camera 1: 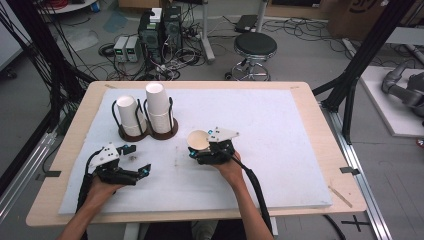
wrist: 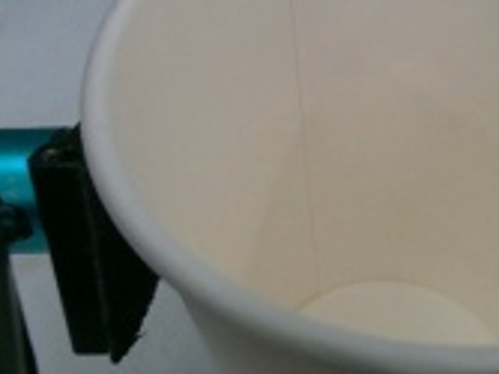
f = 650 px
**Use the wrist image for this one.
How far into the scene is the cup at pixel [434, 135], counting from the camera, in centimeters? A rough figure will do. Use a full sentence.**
The z-distance from the camera to the cup at pixel [434, 135] is 10 centimetres.

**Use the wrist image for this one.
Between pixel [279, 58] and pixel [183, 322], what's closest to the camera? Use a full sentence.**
Looking at pixel [279, 58] and pixel [183, 322], what sits nearer the lens is pixel [279, 58].

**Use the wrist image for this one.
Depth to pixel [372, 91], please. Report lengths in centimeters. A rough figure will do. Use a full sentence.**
The range from the camera to pixel [372, 91] is 10 centimetres.

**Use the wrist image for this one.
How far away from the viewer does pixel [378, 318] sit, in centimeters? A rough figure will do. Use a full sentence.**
The picture puts pixel [378, 318] at a depth of 13 centimetres.

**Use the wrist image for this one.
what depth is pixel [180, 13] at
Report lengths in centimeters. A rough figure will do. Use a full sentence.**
The camera sees pixel [180, 13] at a depth of 8 centimetres.

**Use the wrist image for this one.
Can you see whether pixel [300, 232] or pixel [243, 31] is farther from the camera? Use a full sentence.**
Of pixel [300, 232] and pixel [243, 31], the one sitting further away is pixel [300, 232].

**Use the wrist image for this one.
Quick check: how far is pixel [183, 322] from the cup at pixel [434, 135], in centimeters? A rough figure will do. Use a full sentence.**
The 3D distance between pixel [183, 322] and the cup at pixel [434, 135] comes to 7 centimetres.

